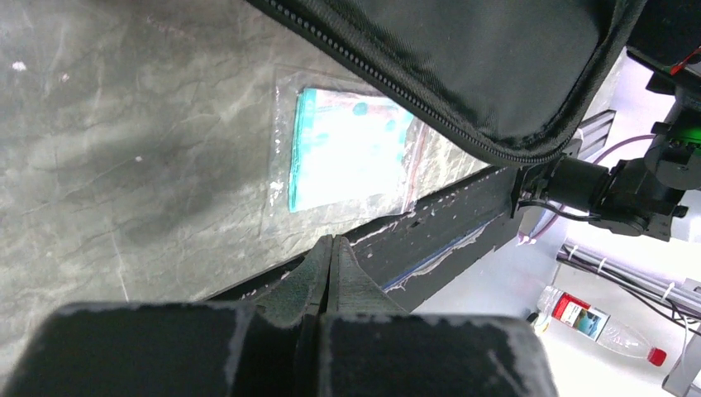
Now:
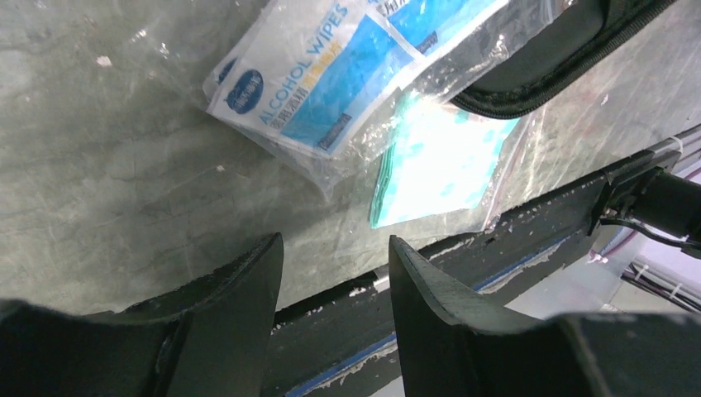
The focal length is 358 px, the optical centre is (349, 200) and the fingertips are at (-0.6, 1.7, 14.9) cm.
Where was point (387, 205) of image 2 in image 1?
[302, 191]
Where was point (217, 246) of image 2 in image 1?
[143, 231]
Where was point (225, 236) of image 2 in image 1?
[150, 222]
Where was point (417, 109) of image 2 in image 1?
[317, 104]
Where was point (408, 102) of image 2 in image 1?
[307, 99]
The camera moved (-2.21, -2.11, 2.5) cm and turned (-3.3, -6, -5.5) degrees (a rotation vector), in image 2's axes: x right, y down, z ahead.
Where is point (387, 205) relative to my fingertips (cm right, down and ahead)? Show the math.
Same point in image 1: (302, 191)
Lens distortion: small
With the camera's turn undone = (302, 191) rotated by (3.3, 6, 5.5) degrees = (342, 168)
Parallax in x = 342 - 387 = -45 px
Pixels from centre = 342 - 349 = -7 px
Depth = (focal length * move right - pixels from centre * move ahead) / parallax = (358 * (-2.21) - (-7) * 2.5) / (-45) = (-791.18 - (-17.5)) / (-45) = -773.68 / (-45) = 17.2 cm
Right of the camera = (x - centre x) * depth / focal length = (387 - 349) * 17.2 / 358 = 1.8 cm
Down from the camera = (y - centre y) * depth / focal length = (205 - 200) * 17.2 / 358 = 0.2 cm
From the fingertips = (right, down, depth) - fingertips = (1.8, 0.2, 17.2) - (-0.6, 1.7, 14.9) = (2.4, -1.5, 2.3) cm
Between the fingers? no
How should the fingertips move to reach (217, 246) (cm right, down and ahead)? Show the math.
Same point in image 1: (143, 231)
Lens distortion: small
With the camera's turn undone = (143, 231) rotated by (3.3, 6, 5.5) degrees = (190, 192)
Parallax in y = 192 - 246 = -54 px
Pixels from centre = 192 - 200 = -8 px
Depth = (focal length * move down - pixels from centre * move ahead) / parallax = (358 * (-2.11) - (-8) * 2.5) / (-54) = (-755.38 - (-20)) / (-54) = -735.38 / (-54) = 13.6 cm
Right of the camera = (x - centre x) * depth / focal length = (217 - 349) * 13.6 / 358 = -5.0 cm
Down from the camera = (y - centre y) * depth / focal length = (246 - 200) * 13.6 / 358 = 1.7 cm
From the fingertips = (right, down, depth) - fingertips = (-5.0, 1.7, 13.6) - (-0.6, 1.7, 14.9) = (-4.4, 0.0, -1.3) cm
Between the fingers? maybe
